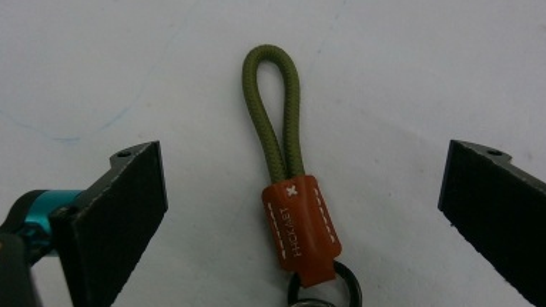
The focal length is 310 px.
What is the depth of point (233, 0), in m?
0.164
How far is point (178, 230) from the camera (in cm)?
13.0
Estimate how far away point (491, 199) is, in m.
0.075
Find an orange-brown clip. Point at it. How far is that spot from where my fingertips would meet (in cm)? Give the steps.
Where the fingertips would meet: pixel (293, 160), depth ≈ 11.2 cm
Orange-brown clip: pixel (305, 239), depth ≈ 11.3 cm
Ahead = object depth − fingertip depth = 11.3 − 11.2 = 0.1 cm
Right of the fingertips ≈ 0.4 cm
Down from the fingertips ≈ 2.9 cm
Distance = √(ahead² + right² + down²) = √(0.1² + 0.4² + 2.9²) = 2.9 cm
